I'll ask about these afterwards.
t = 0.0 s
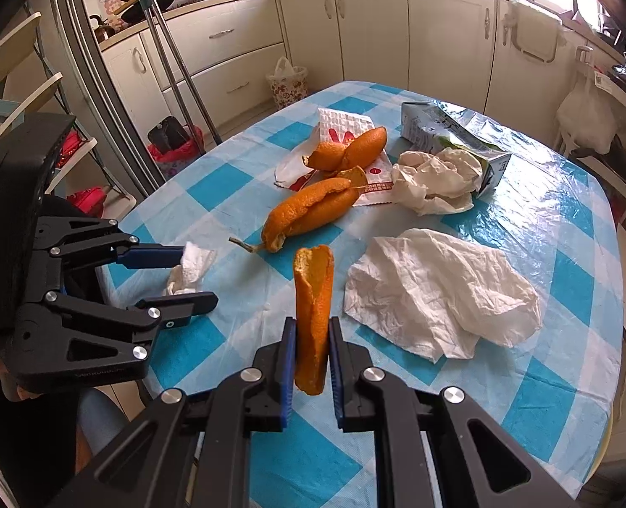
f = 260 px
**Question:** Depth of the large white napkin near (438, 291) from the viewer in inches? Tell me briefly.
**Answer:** About 5.7 inches.

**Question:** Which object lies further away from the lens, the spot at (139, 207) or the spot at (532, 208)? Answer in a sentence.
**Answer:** The spot at (139, 207) is further.

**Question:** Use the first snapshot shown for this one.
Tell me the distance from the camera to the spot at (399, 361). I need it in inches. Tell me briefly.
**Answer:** Roughly 5.2 inches from the viewpoint.

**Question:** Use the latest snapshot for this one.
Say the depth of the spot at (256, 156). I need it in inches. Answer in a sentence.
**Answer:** It's roughly 10.6 inches from the lens.

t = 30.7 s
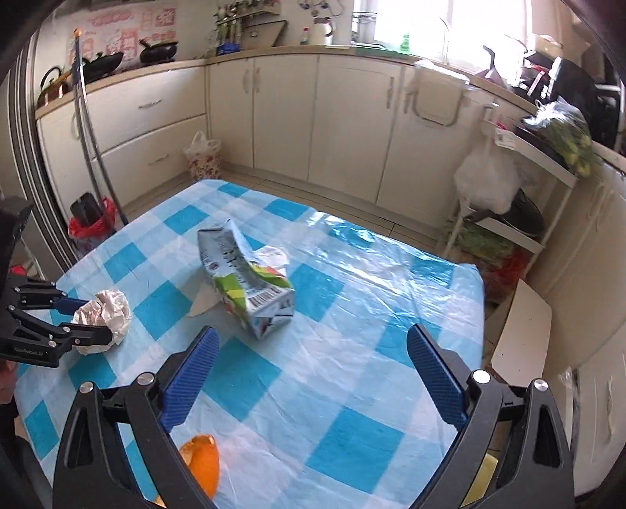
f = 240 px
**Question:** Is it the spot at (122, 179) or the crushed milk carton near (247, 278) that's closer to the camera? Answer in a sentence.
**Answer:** That would be the crushed milk carton near (247, 278).

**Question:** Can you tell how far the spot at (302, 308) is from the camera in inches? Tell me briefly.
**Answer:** Estimated at 9.0 inches.

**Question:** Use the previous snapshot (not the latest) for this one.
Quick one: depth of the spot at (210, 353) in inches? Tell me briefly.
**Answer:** Looks like 5.7 inches.

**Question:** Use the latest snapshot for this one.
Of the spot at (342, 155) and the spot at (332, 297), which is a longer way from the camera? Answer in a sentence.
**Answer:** It's the spot at (342, 155).

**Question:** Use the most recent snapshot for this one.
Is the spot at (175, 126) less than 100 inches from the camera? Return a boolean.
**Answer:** true

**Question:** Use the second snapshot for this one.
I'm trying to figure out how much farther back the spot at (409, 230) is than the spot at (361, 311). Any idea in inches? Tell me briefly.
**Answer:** By about 33.5 inches.

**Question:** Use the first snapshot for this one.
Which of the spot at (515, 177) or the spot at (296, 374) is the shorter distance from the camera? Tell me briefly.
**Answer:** The spot at (296, 374), by the look of it.

